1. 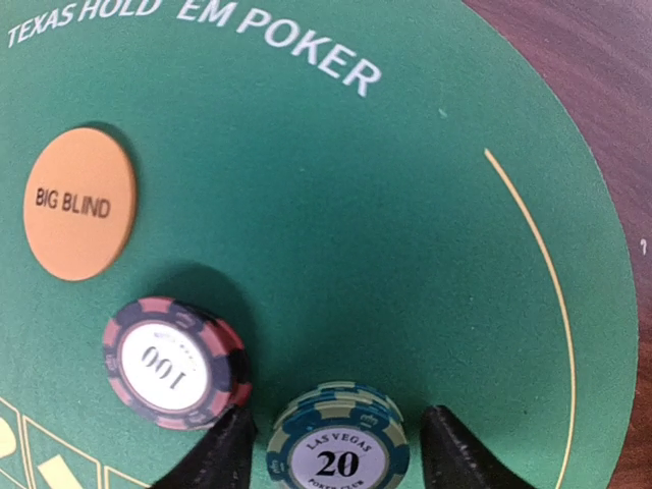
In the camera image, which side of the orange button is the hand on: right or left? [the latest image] Right
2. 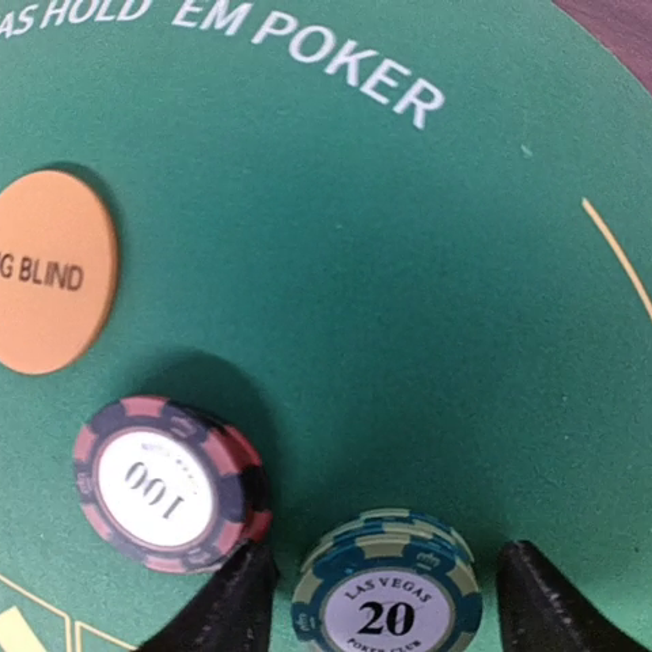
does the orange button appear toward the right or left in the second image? Left
